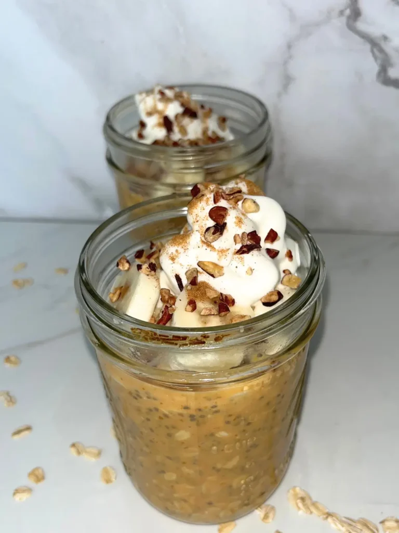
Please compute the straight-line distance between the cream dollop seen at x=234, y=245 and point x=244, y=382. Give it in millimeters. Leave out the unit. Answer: 51
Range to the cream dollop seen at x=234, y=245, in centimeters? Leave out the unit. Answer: 30.7
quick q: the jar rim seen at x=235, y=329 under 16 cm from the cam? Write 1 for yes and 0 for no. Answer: 0
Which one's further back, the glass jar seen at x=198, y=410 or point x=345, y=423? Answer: point x=345, y=423
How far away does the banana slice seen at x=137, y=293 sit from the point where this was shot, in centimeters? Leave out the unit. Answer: 30.6
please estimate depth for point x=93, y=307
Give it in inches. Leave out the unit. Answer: 11.6
